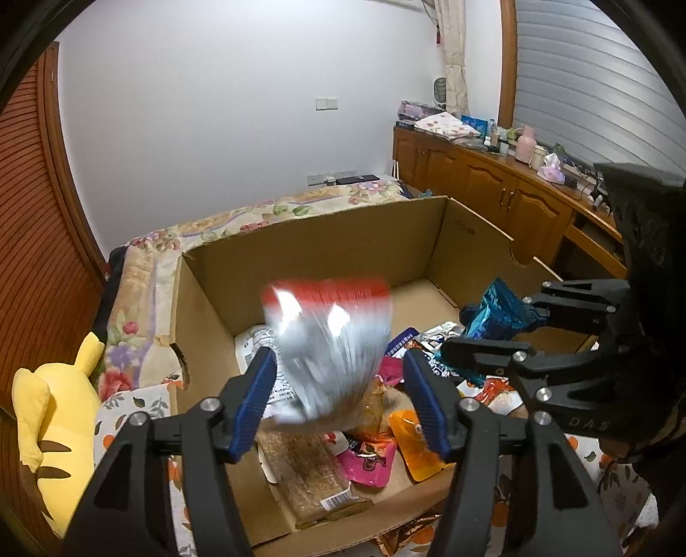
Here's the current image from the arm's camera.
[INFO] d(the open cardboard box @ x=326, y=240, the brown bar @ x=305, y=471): 21.1 centimeters.
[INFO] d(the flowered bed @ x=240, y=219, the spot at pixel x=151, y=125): 109.7 centimeters.
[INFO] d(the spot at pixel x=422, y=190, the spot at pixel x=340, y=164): 68.0 centimeters.
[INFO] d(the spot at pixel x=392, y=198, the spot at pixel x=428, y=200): 100.8 centimeters.
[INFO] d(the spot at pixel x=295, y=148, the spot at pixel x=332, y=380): 195.2 centimeters.
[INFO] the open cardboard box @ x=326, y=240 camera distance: 26.3 centimeters.
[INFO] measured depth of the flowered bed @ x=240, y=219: 107.4 centimeters.
